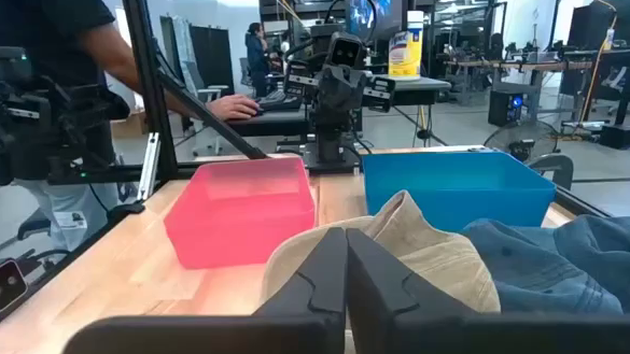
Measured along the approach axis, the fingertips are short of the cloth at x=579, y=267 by 18 centimeters.
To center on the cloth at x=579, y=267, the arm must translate right.
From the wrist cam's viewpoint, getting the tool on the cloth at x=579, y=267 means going down.
